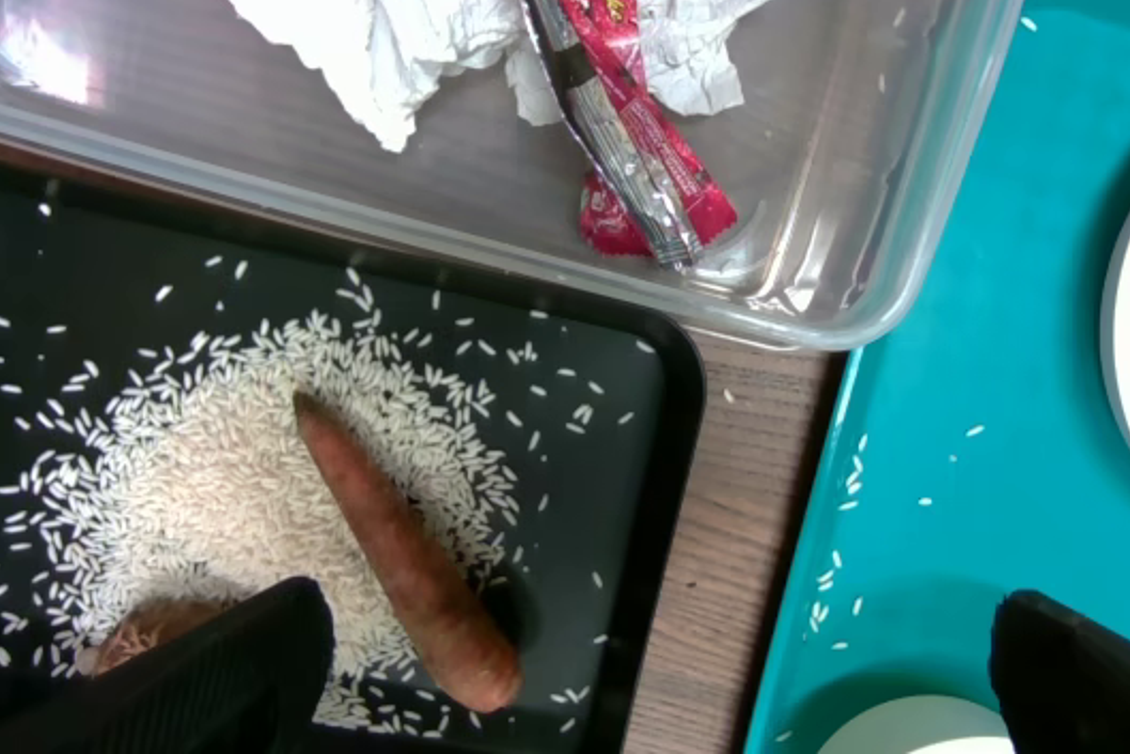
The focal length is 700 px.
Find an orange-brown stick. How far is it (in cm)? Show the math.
Location: (464, 650)
Edges: (295, 410), (502, 705)
Apparent span = √((502 − 295)² + (705 − 410)²) = 360 px
Physical span ≈ 12.2 cm
Distance from the camera = focal length × physical span / apparent span = 700 × 12.2 / 360 = 23.7 cm
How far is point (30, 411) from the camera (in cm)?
23.9
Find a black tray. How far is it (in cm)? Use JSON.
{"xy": [75, 265], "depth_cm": 23.5}
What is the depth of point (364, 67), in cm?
22.3
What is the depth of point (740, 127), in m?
0.245
